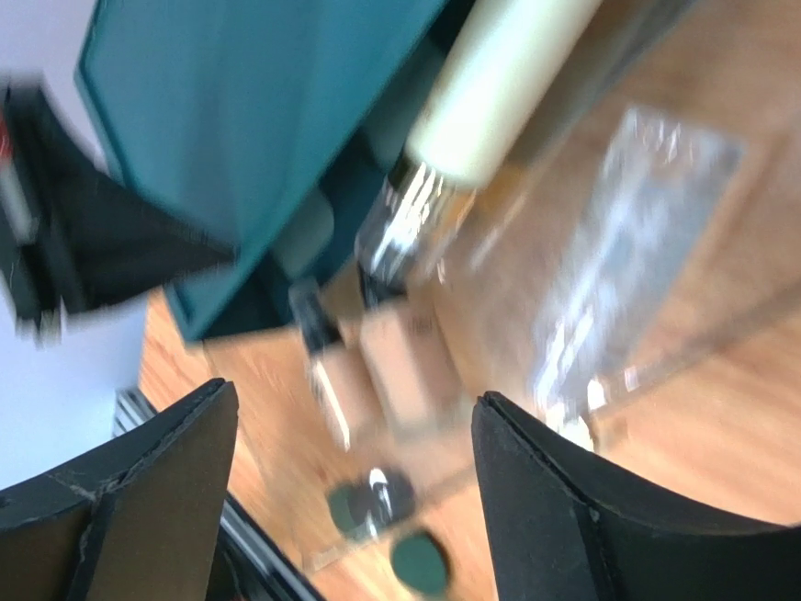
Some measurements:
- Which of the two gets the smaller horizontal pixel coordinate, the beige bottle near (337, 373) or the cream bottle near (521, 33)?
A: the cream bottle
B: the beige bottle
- B
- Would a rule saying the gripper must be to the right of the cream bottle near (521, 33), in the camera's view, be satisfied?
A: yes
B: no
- B
